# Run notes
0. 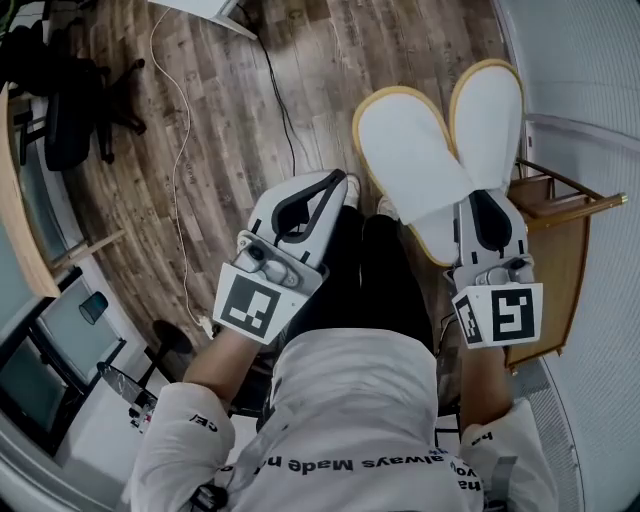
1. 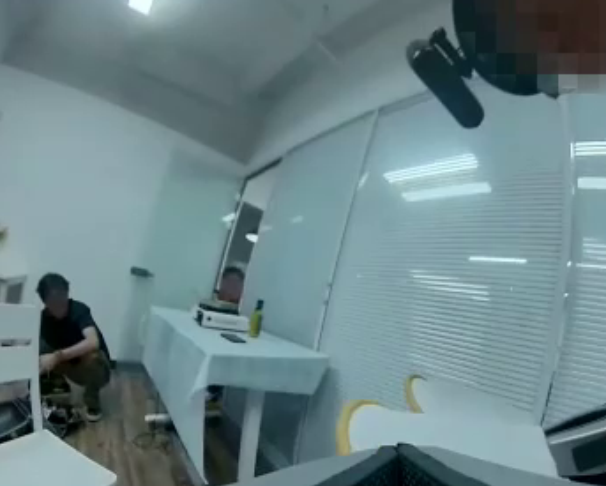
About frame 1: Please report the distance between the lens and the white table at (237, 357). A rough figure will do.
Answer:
Around 0.9 m
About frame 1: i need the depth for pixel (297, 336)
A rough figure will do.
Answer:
Around 1.5 m
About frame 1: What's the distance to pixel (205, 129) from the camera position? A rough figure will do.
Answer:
Around 3.0 m
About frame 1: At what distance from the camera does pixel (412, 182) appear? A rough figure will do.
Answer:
Around 1.2 m
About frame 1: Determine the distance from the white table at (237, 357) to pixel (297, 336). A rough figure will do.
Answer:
Around 0.6 m
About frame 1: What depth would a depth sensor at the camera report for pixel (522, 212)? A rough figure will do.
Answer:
Around 0.8 m
